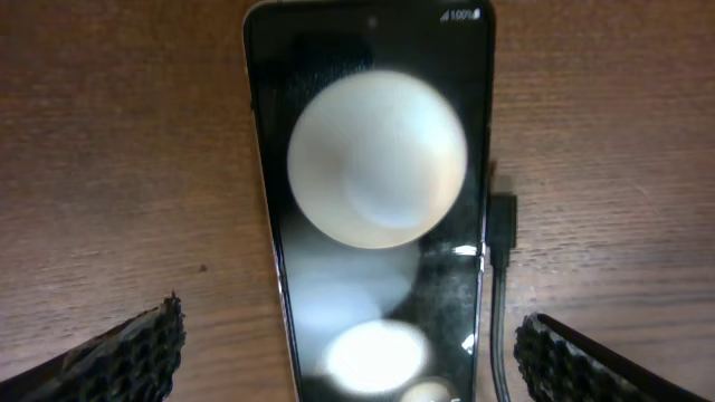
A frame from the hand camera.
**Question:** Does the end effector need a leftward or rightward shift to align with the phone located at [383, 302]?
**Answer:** right

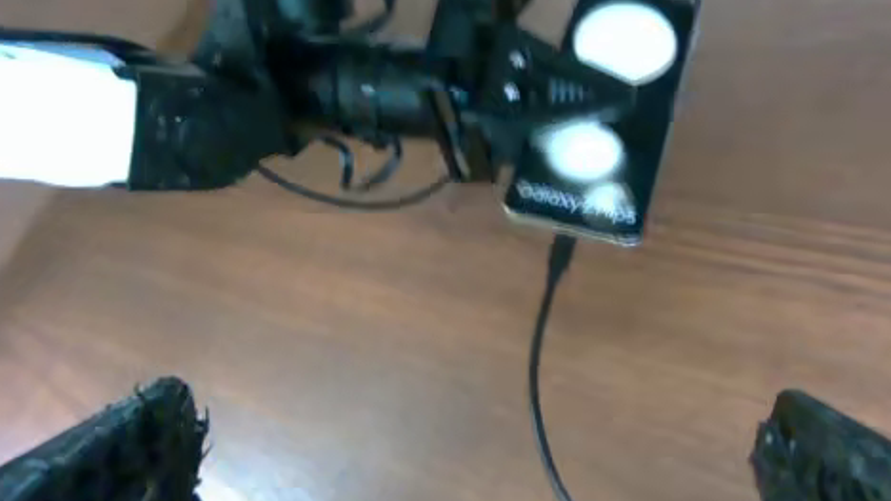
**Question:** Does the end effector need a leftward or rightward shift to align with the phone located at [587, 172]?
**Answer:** right

